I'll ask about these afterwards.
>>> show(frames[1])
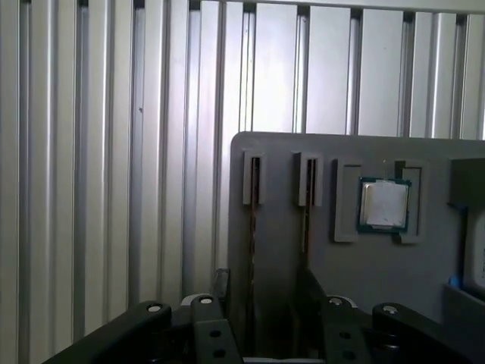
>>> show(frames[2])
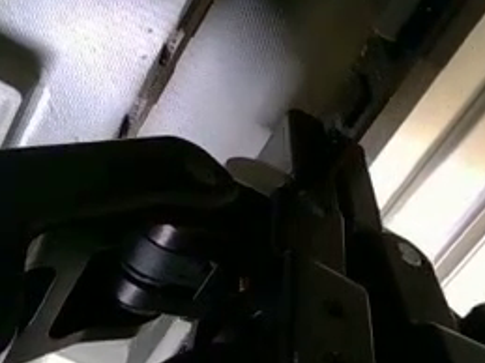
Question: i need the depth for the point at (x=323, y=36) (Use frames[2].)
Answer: 15.2 centimetres

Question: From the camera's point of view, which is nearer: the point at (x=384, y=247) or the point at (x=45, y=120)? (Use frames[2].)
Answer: the point at (x=384, y=247)

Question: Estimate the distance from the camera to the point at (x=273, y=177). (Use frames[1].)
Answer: 21.1 centimetres

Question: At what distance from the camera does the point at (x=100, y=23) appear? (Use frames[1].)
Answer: 21.4 centimetres

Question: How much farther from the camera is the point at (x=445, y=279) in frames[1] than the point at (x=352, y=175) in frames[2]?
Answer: 8.2 centimetres

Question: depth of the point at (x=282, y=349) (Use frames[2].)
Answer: 8.0 centimetres

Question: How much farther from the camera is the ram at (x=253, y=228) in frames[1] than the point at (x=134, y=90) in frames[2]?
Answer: 5.0 centimetres

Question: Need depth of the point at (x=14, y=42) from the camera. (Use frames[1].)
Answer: 21.3 centimetres

